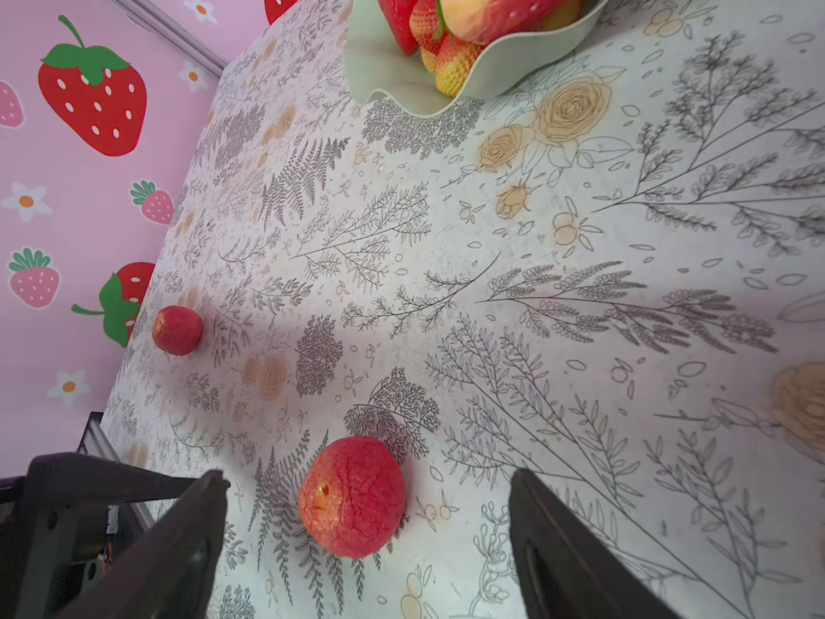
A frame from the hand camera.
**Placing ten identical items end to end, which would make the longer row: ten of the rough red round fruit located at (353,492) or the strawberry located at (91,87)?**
The strawberry

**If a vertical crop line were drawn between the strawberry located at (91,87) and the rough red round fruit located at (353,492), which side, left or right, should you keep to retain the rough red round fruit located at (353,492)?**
Right

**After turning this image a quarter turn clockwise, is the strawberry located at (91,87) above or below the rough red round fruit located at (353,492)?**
Above

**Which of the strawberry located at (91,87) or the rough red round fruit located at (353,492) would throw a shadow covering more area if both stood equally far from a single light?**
The strawberry

